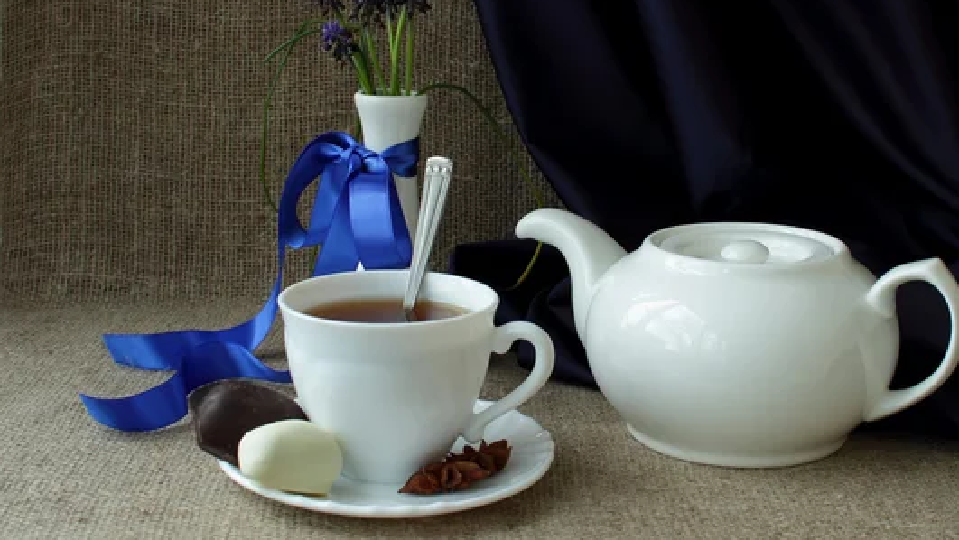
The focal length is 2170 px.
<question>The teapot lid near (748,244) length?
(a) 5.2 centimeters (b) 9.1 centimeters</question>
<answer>b</answer>
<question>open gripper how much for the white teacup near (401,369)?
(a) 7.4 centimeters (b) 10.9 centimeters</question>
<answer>b</answer>
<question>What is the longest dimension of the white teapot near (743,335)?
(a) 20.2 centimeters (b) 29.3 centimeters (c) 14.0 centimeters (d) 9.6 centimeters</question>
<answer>a</answer>
